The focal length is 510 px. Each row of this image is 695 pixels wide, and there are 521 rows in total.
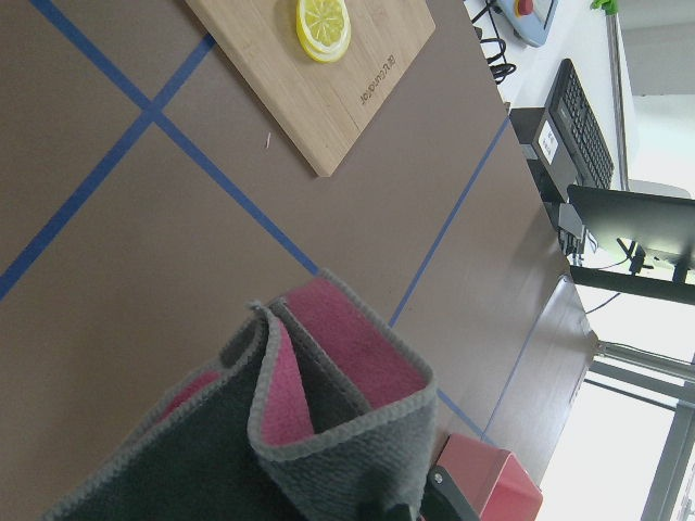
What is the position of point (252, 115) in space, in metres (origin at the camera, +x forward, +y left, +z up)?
(0.454, 0.086, 0.133)

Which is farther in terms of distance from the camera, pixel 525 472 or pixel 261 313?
pixel 525 472

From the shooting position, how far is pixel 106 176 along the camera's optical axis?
37.5 centimetres

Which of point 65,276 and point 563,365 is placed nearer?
point 65,276

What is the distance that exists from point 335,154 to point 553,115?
716 millimetres

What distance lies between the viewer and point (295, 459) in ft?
0.35

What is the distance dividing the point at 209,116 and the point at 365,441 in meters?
0.38

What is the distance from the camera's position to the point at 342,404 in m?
0.14

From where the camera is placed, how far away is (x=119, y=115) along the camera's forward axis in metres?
0.37

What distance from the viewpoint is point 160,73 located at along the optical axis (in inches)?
15.33

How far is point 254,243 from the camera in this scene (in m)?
0.48

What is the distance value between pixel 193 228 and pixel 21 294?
137 millimetres

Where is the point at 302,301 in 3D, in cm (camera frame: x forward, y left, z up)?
(16.3, 1.5, -1.2)

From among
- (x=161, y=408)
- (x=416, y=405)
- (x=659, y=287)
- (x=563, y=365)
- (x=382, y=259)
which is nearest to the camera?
(x=416, y=405)

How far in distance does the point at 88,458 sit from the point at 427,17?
1.826 feet

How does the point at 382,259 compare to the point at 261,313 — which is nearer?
the point at 261,313

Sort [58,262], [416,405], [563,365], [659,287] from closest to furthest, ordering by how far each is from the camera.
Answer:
[416,405]
[58,262]
[659,287]
[563,365]

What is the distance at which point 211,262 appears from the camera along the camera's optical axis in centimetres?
45.1

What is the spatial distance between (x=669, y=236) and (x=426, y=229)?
1.731 ft

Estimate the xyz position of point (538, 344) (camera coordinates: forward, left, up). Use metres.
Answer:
(1.016, -0.382, -0.163)

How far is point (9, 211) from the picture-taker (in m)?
0.34

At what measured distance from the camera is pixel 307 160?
0.50 metres

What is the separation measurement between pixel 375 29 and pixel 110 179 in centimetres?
30.7
